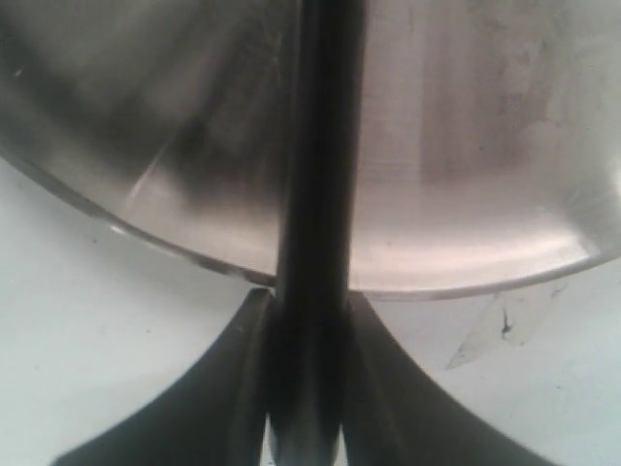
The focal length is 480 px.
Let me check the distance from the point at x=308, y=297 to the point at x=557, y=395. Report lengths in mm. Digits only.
102
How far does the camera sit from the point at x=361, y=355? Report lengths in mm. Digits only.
85
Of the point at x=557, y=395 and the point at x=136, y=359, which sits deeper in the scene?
point at x=557, y=395
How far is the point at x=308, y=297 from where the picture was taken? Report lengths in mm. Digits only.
109
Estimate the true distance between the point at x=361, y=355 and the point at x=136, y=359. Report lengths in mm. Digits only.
79
